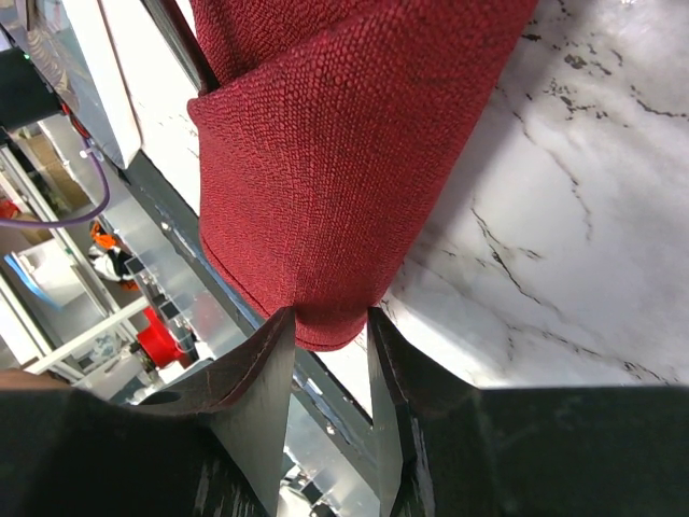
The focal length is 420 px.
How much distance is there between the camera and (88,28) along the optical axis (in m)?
0.212

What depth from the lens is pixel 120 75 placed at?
248 millimetres

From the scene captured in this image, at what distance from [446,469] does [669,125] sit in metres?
0.060

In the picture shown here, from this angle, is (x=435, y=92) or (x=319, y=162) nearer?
(x=435, y=92)

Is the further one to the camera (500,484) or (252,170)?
(252,170)

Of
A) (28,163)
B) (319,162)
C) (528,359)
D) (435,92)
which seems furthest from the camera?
(28,163)

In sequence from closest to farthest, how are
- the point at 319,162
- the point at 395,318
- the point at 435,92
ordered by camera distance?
the point at 435,92 < the point at 319,162 < the point at 395,318

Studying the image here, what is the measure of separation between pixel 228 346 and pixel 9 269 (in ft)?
6.639

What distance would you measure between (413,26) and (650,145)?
0.042 metres

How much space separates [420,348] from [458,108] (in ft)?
0.360

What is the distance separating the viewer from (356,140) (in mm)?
83

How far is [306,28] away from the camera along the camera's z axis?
0.288 ft

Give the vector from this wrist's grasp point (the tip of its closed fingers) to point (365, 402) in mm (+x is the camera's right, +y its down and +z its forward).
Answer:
(17, 67, 109)

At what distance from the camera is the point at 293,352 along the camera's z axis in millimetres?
140

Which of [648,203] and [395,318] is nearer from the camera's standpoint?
[648,203]

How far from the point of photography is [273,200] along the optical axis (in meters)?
0.115

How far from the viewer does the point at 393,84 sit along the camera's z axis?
0.071m

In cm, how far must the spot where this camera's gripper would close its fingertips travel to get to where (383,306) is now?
2.8

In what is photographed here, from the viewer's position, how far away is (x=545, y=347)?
0.111 metres

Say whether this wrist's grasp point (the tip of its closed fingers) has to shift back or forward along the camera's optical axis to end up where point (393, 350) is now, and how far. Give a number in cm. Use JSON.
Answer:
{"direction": "back", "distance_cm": 4.7}

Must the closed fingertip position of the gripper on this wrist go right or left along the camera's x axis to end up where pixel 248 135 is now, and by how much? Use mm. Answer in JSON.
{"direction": "left", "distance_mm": 18}

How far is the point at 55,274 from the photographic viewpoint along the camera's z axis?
75.98 inches

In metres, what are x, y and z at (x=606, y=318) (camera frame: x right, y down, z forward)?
(0.057, 0.013, 0.092)

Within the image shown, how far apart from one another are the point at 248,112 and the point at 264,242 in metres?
0.050

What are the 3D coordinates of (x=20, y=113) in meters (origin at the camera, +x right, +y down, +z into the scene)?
(-0.305, -0.137, 0.391)

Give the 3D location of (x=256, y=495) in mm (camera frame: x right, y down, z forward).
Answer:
(-19, 49, 87)

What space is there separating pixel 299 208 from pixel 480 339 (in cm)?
7.0
